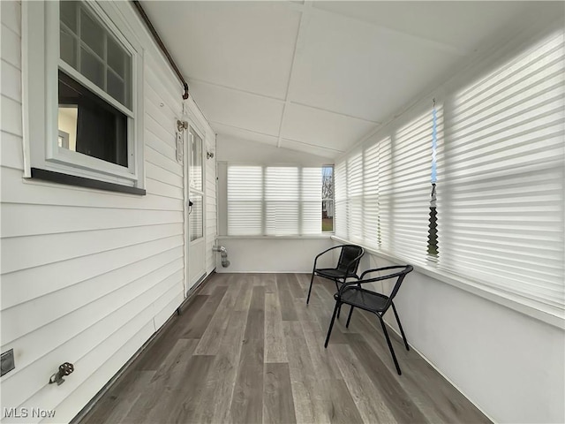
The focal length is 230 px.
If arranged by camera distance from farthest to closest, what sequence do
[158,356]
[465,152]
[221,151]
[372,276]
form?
1. [221,151]
2. [372,276]
3. [158,356]
4. [465,152]

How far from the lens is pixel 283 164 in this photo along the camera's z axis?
14.5 feet

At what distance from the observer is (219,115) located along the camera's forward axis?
137 inches

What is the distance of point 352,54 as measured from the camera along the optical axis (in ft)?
5.62

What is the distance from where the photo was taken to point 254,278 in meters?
4.05

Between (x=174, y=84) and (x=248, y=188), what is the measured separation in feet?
7.19

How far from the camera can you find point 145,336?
1.89 m

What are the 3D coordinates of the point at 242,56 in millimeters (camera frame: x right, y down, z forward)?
(-355, -1370, 2041)

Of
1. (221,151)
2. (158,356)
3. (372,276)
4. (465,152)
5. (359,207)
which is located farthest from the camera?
(221,151)

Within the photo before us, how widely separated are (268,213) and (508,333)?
3.58 metres

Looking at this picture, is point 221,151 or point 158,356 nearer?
point 158,356

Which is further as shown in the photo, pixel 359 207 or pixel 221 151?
pixel 221 151

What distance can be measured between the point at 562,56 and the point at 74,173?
2380 millimetres

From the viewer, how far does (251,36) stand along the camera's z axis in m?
1.79

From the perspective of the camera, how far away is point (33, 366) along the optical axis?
3.26 feet

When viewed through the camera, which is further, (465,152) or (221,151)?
(221,151)

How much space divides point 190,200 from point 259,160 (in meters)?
1.80

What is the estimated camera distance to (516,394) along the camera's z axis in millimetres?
1164

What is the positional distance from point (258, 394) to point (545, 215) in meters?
1.81

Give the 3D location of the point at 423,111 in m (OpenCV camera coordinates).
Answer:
(1.18, -0.84, 1.94)

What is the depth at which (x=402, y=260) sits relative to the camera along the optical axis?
2.12m

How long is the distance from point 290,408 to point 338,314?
1.32 meters

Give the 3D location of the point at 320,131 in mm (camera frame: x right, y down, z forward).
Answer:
(541, -1137, 3250)
